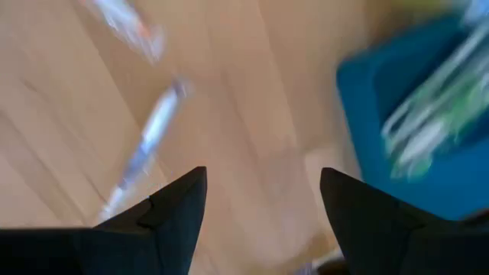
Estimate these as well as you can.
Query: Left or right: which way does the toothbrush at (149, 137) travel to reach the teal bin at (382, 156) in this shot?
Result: right
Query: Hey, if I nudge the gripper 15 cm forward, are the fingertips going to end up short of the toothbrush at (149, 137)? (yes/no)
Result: No
